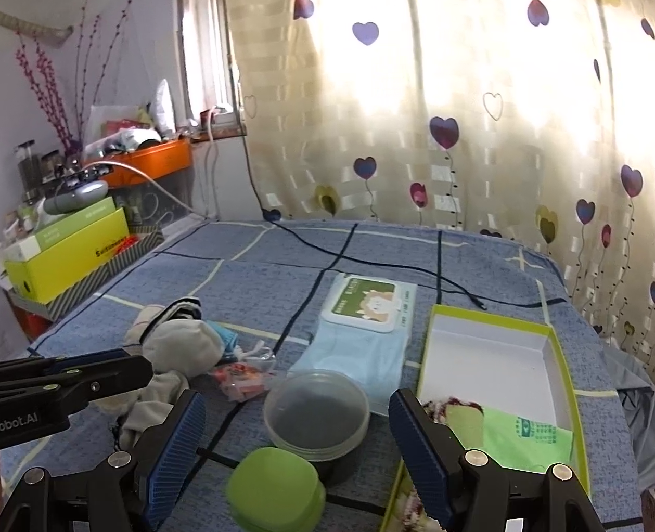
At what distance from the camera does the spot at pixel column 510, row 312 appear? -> The distance from the camera to the spot at pixel column 510, row 312 comes out to 38.0 centimetres.
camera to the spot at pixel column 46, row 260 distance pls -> The scene depth at the spot at pixel column 46, row 260 is 41.5 centimetres.
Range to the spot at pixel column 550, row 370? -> The spot at pixel column 550, row 370 is at a depth of 27.2 centimetres.
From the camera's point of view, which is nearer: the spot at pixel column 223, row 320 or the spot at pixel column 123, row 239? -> For the spot at pixel column 223, row 320 versus the spot at pixel column 123, row 239, closer to the camera is the spot at pixel column 223, row 320.
